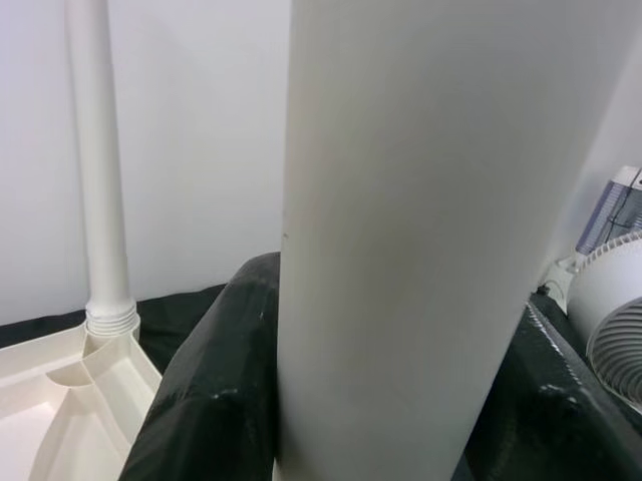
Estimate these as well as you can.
Farther one, the spot at (543,151) or the spot at (144,389)?
=> spot at (144,389)
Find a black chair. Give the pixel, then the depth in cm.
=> no black chair in view
I want to know how far the leg at pixel (401,251) is from the camera. Answer in cm.
=> 5.8
